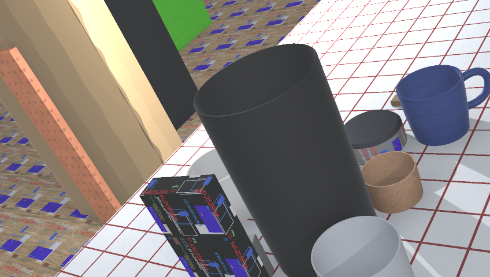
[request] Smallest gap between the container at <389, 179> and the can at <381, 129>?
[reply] roughly 4 centimeters
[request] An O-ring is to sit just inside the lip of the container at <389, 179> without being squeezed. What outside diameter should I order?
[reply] roughly 6 centimeters
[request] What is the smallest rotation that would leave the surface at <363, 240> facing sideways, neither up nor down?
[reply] roughly 0 deg
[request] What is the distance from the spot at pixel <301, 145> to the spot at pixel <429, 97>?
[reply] roughly 31 centimeters
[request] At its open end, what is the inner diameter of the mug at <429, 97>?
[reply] roughly 8 centimeters
